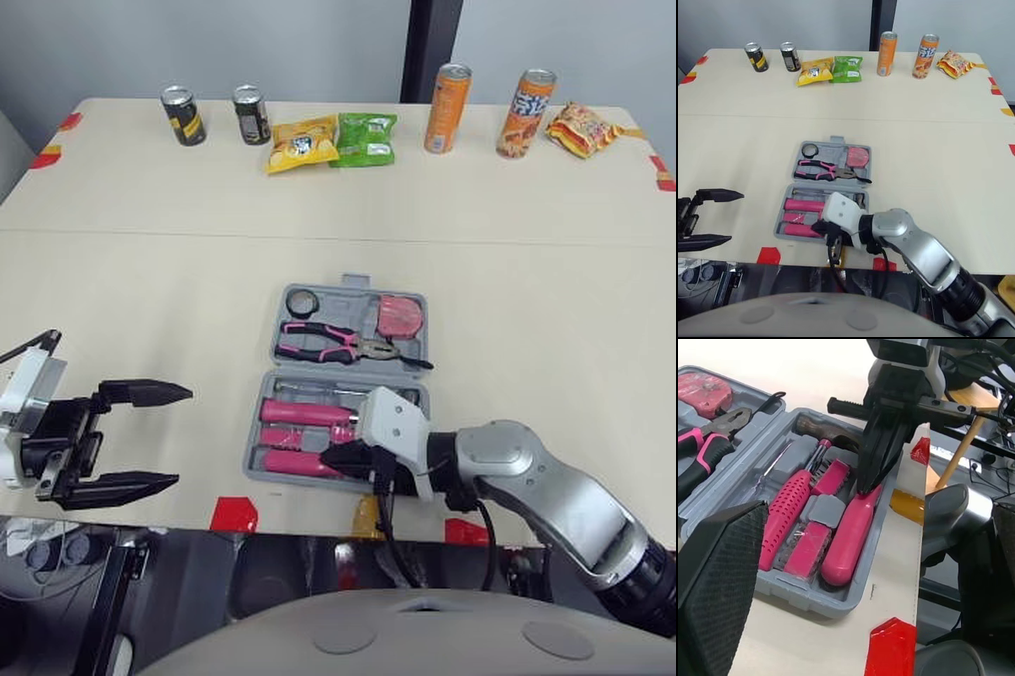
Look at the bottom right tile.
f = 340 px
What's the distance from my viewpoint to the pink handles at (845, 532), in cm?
Roughly 23.7 centimetres
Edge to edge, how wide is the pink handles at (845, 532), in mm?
Roughly 22 millimetres
